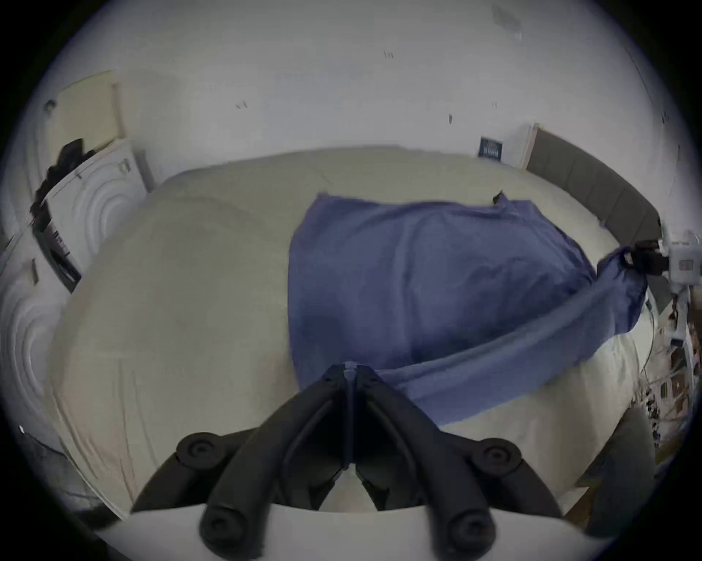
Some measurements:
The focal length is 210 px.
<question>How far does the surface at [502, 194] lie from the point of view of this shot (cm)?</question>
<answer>38.6 cm</answer>
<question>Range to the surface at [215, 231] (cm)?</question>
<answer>32.5 cm</answer>
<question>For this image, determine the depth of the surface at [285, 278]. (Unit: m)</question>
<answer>0.250 m</answer>
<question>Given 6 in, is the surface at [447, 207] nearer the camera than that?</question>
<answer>no</answer>
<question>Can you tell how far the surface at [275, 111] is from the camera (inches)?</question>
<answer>26.0 in</answer>
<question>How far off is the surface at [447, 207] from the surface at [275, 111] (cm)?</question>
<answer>83.7 cm</answer>
